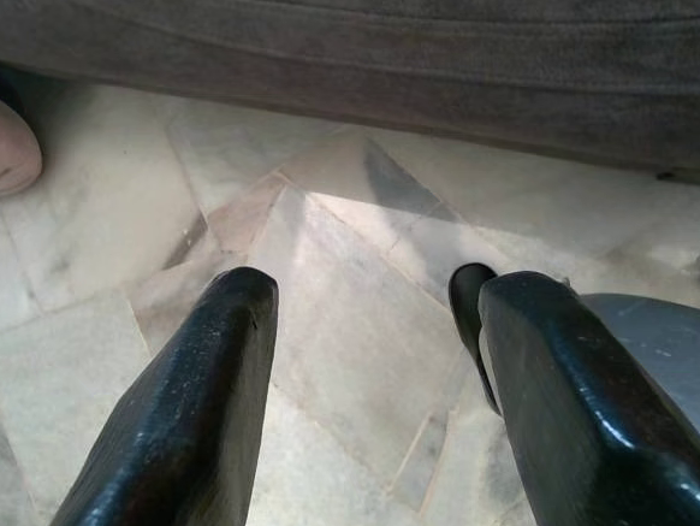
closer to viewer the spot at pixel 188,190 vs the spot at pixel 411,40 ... the spot at pixel 411,40
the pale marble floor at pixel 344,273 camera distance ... 67.4 cm
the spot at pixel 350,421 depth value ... 65.6 cm
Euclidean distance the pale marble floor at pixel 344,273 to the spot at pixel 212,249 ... 20.3 cm
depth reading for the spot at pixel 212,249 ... 71.5 cm
